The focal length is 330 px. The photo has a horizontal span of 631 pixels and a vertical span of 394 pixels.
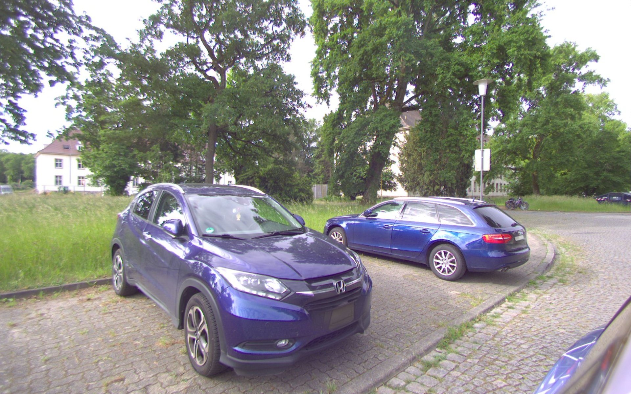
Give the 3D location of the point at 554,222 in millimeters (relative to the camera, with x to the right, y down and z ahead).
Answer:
(12737, 1475, 17072)

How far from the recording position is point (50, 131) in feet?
132

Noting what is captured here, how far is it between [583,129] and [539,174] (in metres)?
8.05

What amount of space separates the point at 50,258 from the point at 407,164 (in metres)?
43.0

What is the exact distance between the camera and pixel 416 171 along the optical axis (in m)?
42.1

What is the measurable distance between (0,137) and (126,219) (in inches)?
994

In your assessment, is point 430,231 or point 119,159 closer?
point 430,231

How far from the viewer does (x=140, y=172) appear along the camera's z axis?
137 ft

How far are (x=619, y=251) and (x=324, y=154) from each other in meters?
23.3

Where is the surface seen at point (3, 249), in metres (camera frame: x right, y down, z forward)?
(-4.82, 0.84, 5.11)

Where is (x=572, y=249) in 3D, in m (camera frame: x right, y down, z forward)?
(7.36, 1.53, 9.17)

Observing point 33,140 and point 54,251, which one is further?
point 33,140

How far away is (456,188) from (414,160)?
9216mm

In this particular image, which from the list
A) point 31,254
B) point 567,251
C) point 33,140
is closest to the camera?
point 31,254

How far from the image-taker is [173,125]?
21603mm

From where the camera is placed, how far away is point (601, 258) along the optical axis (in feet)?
25.7

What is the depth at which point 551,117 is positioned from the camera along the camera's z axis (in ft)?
161

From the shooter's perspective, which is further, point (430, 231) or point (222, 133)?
point (222, 133)

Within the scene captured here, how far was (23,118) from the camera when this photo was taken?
21182 mm

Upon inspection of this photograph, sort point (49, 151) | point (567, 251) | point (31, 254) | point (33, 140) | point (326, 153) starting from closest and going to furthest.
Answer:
point (31, 254) → point (567, 251) → point (33, 140) → point (326, 153) → point (49, 151)

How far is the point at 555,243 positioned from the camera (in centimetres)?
1052

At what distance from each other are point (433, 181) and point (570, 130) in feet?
69.4

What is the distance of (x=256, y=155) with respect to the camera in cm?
2901
